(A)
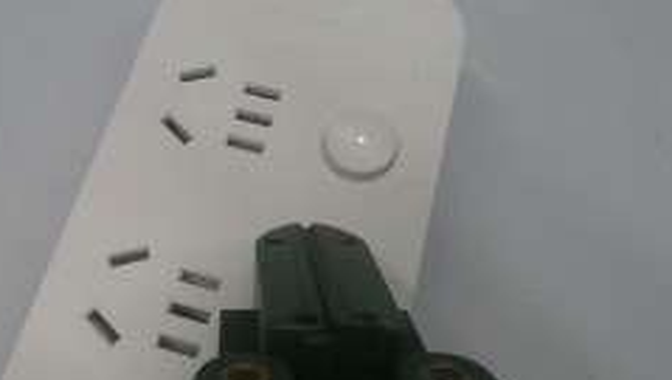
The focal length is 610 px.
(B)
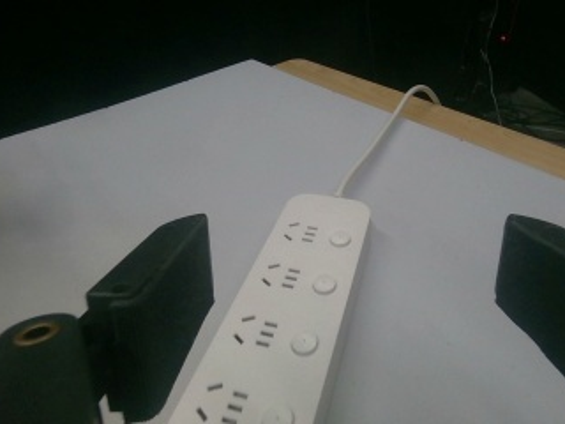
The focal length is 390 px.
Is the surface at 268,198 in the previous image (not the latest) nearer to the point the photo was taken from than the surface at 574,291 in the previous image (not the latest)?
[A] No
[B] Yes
[B] Yes
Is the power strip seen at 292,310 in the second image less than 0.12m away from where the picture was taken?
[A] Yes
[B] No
[B] No
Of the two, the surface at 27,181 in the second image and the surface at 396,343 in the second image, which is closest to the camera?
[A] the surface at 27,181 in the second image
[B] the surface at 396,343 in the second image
[B] the surface at 396,343 in the second image
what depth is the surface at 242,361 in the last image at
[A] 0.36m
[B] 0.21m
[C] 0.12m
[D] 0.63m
[B] 0.21m
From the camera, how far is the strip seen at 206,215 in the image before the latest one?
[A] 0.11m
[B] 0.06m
[A] 0.11m
